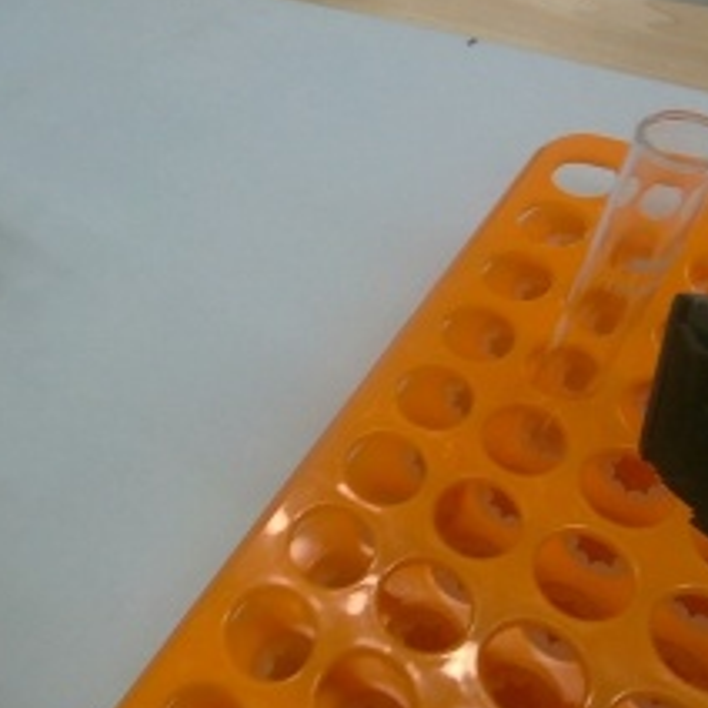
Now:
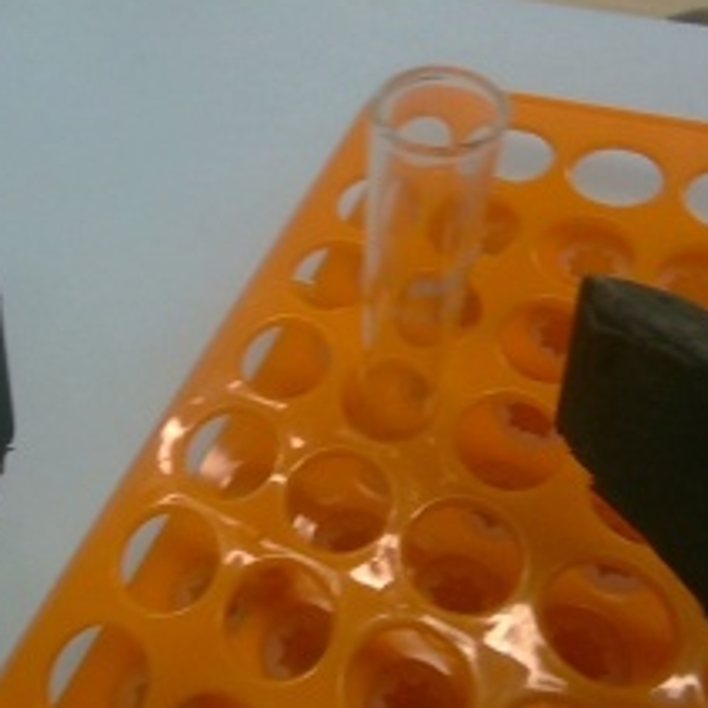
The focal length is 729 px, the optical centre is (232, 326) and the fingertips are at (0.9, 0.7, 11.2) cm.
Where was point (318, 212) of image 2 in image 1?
[503, 228]
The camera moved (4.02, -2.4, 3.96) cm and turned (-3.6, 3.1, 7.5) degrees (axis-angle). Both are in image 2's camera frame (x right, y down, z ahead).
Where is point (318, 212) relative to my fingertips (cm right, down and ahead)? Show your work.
In image 1: (503, 228)
Lens distortion: small
With the camera's turn undone = (503, 228) rotated by (3.6, -3.1, -7.5) degrees = (444, 151)
Parallax in x = 444 − 318 = 126 px
Pixels from centre = 444 − 232 = 212 px
Depth = (focal length × move right − pixels from centre × move ahead) / parallax = (729 × 4.02 − 212 × 3.96) / 126 = (2930.58 − 839.52) / 126 = 2091.06 / 126 = 16.6 cm
Right of the camera = (x − centre x) × depth / focal length = (318 − 232) × 16.6 / 729 = 2.0 cm
Down from the camera = (y − centre y) × depth / focal length = (212 − 326) × 16.6 / 729 = -2.6 cm
Offset = (right, down, depth) − fingertips = (2.0, -2.6, 16.6) − (0.9, 0.7, 11.2) = (1.1, -3.3, 5.4) cm
If I closed now, would that point be between the fingertips? no
